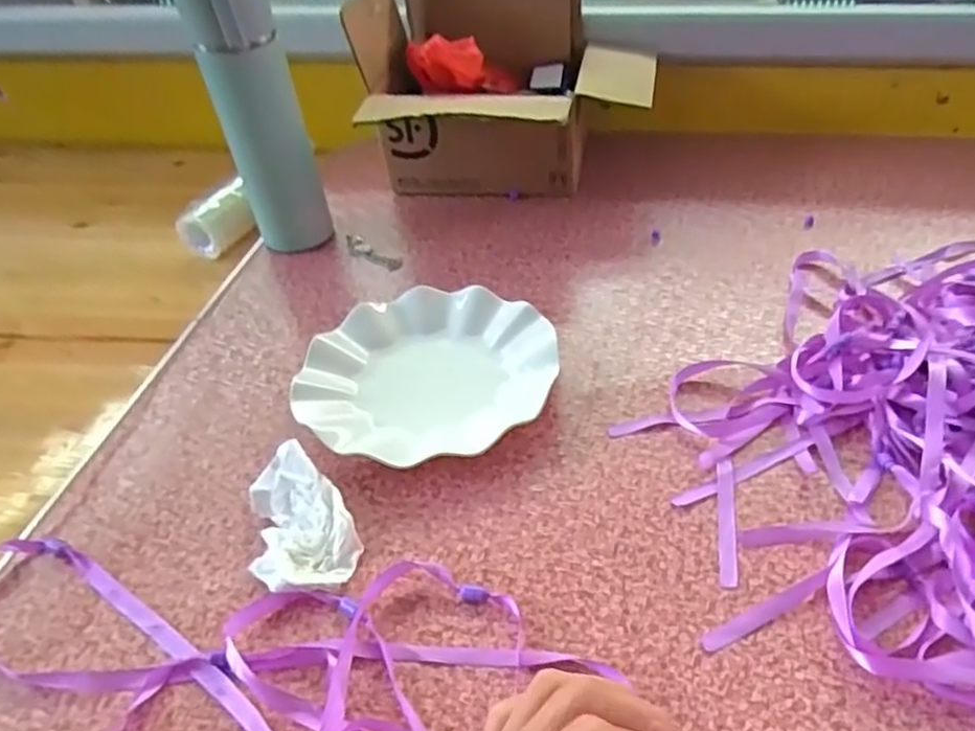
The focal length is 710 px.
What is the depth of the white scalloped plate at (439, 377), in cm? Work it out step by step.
Edges: (288, 399), (558, 347)
Physical span ~ 20.3 cm
Span in the image = sqrt((558 - 288)**2 + (399 - 347)**2) = 275 px
Distance = focal length * physical span / span in the image = 710 * 20.3 / 275 = 52.4 cm
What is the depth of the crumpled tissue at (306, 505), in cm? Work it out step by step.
Edges: (294, 439), (294, 588)
Physical span ~ 9.1 cm
Span in the image = 588 - 439 = 149 px
Distance = focal length * physical span / span in the image = 710 * 9.1 / 149 = 43.4 cm
